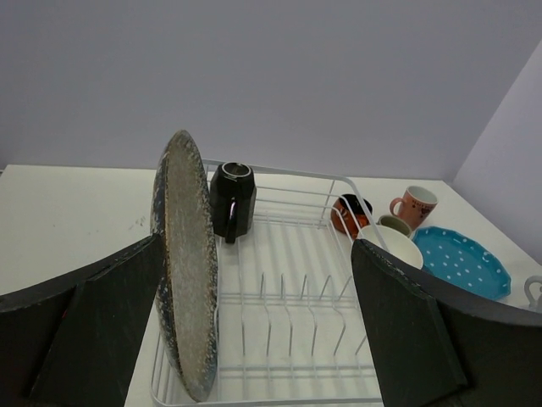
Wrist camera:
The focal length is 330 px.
Carrying the grey speckled plate seen at (181, 208) to the white bowl seen at (400, 245) means a horizontal move to the right in the frame.
Left/right direction to push the pink mug seen at (418, 201) to the rack seen at (294, 347): left.
direction to move the black mug seen at (232, 182) to reach the white bowl seen at (400, 245), left or right: right
toward the white bowl seen at (400, 245), the camera-relative depth direction for the grey speckled plate seen at (181, 208): farther
